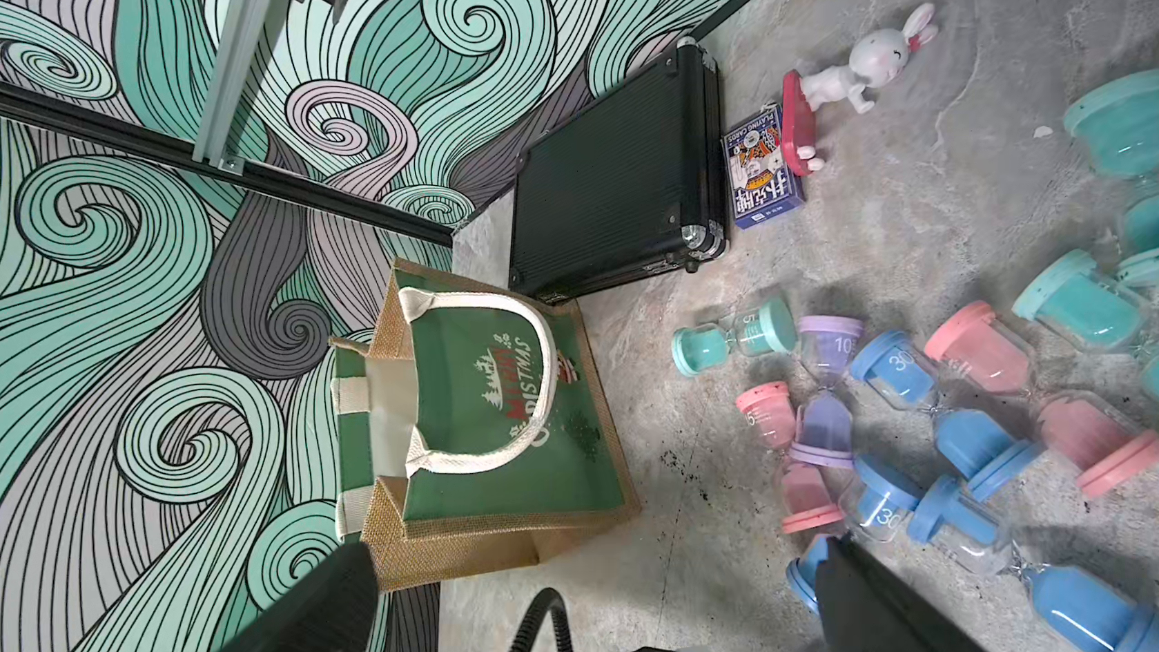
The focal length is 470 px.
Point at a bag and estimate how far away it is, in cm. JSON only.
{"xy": [435, 511], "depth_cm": 35.6}
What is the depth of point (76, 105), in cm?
61.5
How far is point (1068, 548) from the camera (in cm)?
26.2
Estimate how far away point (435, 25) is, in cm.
55.9
